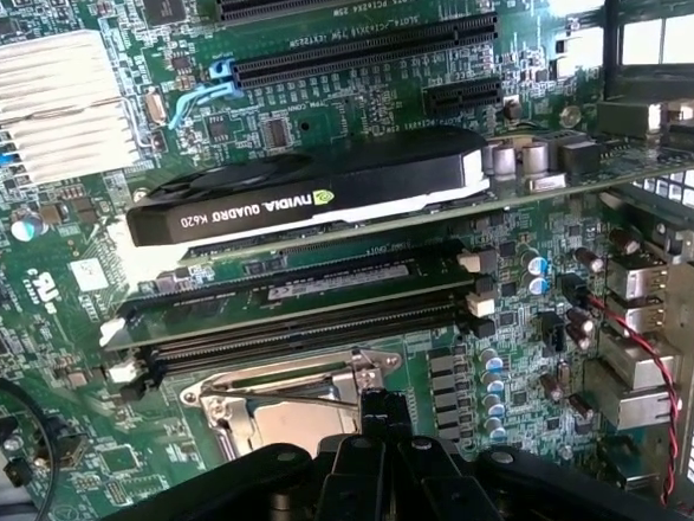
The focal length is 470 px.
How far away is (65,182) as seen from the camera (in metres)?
0.173

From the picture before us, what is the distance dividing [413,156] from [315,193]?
0.025 m

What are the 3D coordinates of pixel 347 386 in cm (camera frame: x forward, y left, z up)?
(20.7, 0.0, -5.6)

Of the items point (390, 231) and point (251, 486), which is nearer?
point (251, 486)

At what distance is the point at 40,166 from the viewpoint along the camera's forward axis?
0.159 meters

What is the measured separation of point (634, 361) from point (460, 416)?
80 mm

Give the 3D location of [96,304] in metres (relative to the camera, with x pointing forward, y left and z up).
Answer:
(0.192, 0.104, -0.019)

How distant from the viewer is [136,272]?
18.8 centimetres

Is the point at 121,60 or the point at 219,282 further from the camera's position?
the point at 219,282

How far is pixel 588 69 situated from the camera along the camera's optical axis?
0.555ft

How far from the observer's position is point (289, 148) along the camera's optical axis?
173 millimetres

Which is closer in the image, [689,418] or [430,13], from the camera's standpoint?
[430,13]

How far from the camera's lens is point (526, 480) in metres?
0.091

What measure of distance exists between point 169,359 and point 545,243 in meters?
0.169

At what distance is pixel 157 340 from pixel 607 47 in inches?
7.54

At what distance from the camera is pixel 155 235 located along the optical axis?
0.112 m

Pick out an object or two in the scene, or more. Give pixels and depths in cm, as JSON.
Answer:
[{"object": "black graphics card", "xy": [312, 192], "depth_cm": 10.9}, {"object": "socket", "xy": [286, 411], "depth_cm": 20.9}, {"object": "green motherboard", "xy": [322, 108], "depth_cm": 16.9}, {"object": "ribbed silvery metal heatsink", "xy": [52, 103], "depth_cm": 15.3}]

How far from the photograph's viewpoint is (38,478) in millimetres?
226
